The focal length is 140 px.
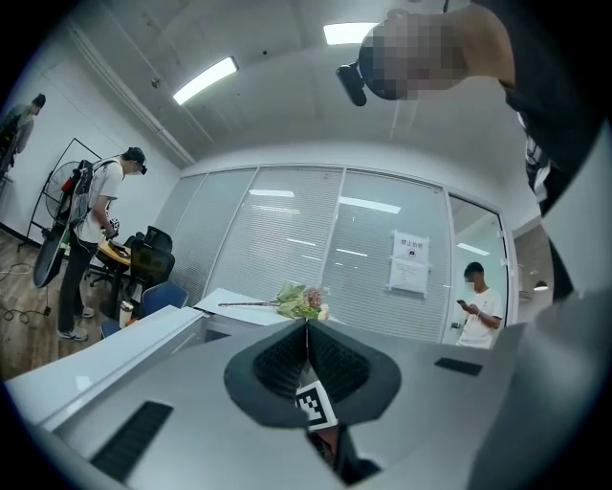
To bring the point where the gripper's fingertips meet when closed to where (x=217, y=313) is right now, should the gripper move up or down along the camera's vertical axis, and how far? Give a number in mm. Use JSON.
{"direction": "down", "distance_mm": 90}

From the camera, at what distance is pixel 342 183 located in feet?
4.891

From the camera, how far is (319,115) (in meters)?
2.002

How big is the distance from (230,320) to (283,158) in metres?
2.162

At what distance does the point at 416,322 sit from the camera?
0.936 meters

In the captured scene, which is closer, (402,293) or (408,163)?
(402,293)

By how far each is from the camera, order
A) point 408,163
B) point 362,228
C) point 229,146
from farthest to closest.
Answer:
point 229,146, point 408,163, point 362,228

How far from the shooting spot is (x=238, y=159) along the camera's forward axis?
2195 mm

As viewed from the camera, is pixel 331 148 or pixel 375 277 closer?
pixel 375 277

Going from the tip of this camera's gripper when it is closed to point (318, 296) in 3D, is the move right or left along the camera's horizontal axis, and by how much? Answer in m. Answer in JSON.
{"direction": "right", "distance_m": 0.035}

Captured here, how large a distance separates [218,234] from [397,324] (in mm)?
2174

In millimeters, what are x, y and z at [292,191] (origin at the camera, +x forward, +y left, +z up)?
(1634, 167, 630)

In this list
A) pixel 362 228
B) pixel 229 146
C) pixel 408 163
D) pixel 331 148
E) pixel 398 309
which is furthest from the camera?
pixel 229 146

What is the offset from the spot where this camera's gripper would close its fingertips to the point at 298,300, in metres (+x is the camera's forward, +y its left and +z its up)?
(0.334, 0.032, -0.125)

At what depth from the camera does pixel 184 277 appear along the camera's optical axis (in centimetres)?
167.1

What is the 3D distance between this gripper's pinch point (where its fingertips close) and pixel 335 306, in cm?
114.4

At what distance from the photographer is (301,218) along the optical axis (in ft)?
4.843

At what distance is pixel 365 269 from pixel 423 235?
2.155ft

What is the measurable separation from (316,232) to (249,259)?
30.12 inches

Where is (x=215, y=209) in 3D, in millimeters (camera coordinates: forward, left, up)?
(1901, 1343, 537)

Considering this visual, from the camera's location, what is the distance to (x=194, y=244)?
1.797m

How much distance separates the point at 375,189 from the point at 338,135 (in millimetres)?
1141

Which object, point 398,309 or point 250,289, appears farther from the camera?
point 250,289

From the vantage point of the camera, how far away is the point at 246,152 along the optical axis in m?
2.211

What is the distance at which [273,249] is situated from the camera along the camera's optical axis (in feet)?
4.738

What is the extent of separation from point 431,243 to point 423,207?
0.393 meters

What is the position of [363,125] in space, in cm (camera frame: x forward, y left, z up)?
(176.3, -88.7, 184.6)
